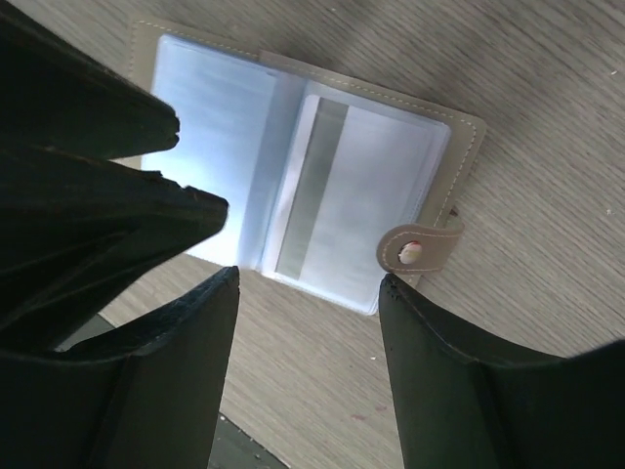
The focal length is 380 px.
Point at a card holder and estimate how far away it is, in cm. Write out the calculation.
Location: (328, 163)
Endpoints: (252, 268), (315, 67)
Apparent size = √((315 - 252)² + (268 - 67)²) = 211 px
Real size ≈ 9.8 cm
Distance from the camera = focal length × real size / apparent size = 380 × 9.8 / 211 = 17.6 cm
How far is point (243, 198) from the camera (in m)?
0.18
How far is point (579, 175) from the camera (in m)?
0.15
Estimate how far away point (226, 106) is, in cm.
16.7
